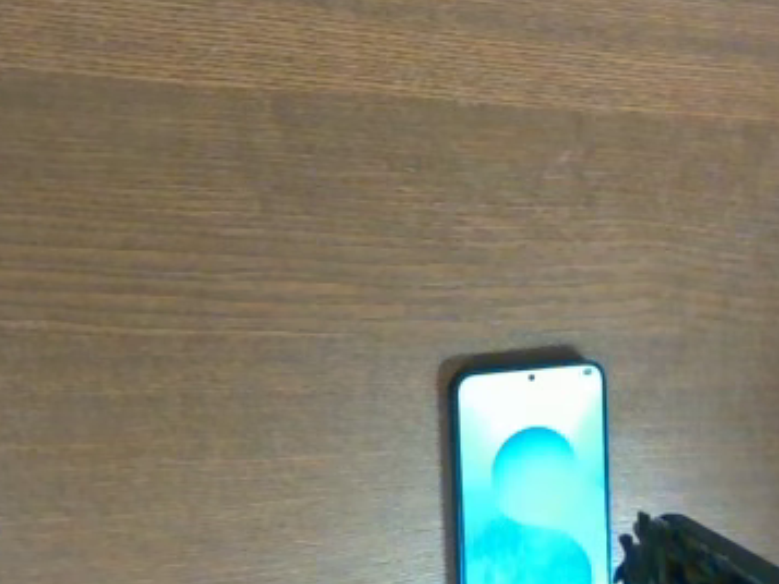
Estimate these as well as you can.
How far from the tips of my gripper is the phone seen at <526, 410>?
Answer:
approximately 24.6cm
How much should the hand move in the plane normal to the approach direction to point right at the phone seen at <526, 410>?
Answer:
right: 9.5cm / down: 11.6cm
